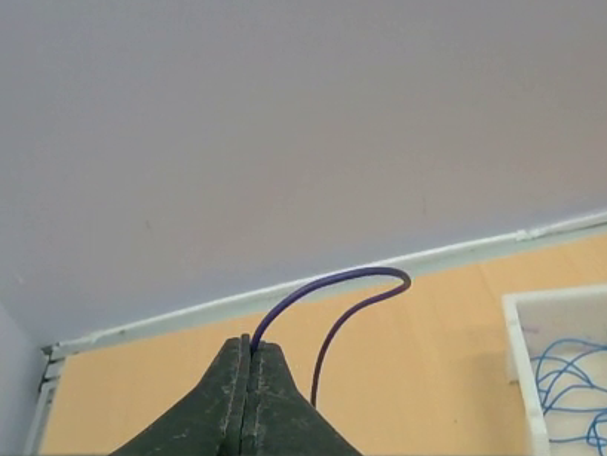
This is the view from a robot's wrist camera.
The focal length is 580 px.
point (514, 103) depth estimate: 59 centimetres.
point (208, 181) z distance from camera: 62 centimetres.
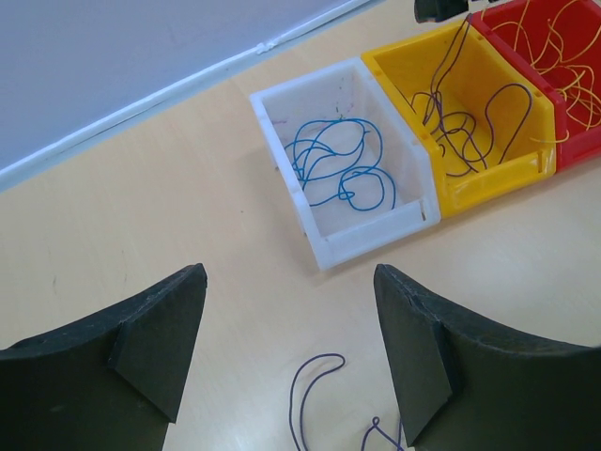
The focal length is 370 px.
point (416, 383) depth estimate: 10 centimetres.
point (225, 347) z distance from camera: 33 centimetres.
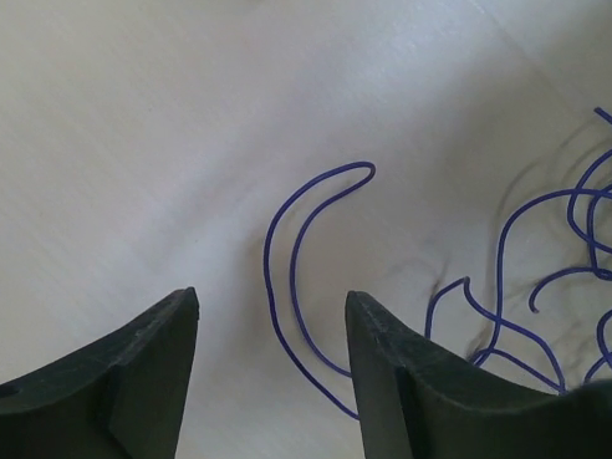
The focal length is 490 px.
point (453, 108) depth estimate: 18 centimetres.
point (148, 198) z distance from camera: 19 centimetres.
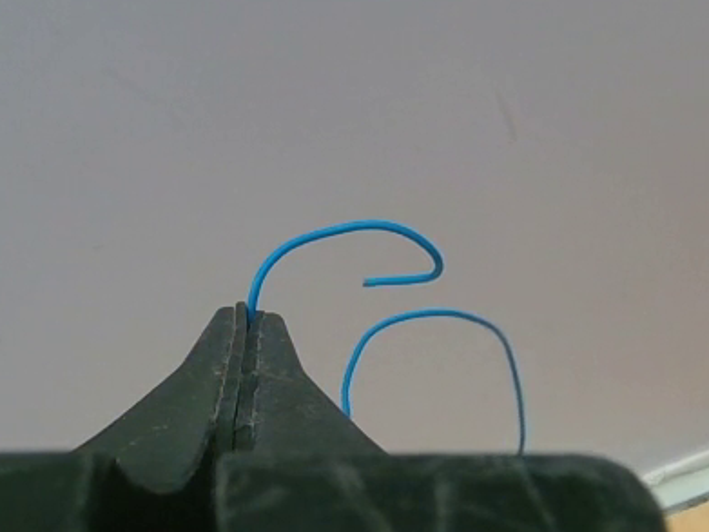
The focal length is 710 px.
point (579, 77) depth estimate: 36 centimetres.
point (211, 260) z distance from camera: 38 centimetres.
